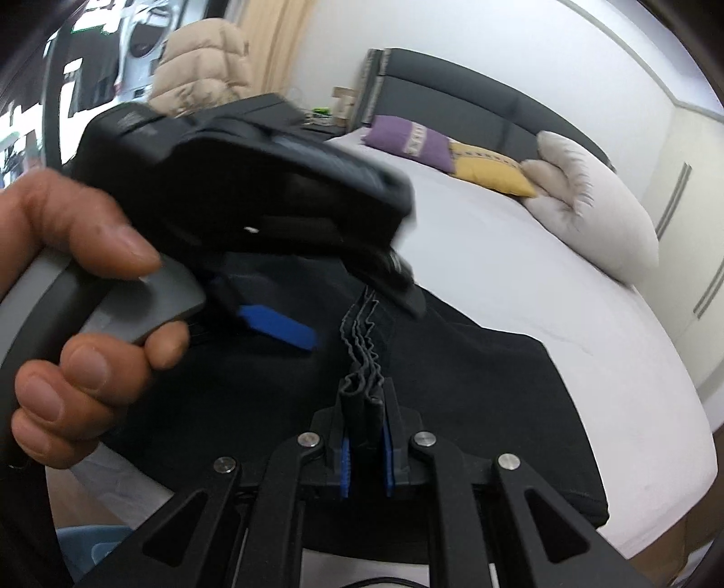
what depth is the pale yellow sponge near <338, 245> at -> There isn't a pale yellow sponge in this view.
How far off is the point at <477, 482> from whoever took this picture? -> The point at <477, 482> appears at a camera distance of 6.4 centimetres.
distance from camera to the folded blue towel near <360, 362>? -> I don't see any folded blue towel in this image.
